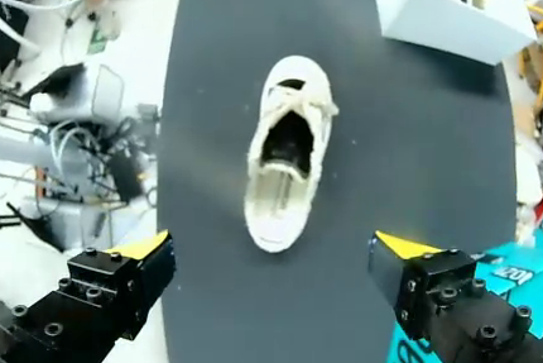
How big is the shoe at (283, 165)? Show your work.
Physical size ≈ 25.8 cm
Endpoints: (263, 248), (310, 60)
Size in pixels = √((310 − 263)² + (248 − 60)²) = 194 px
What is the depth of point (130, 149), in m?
1.008
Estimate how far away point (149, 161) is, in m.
1.025
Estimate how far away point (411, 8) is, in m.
0.319
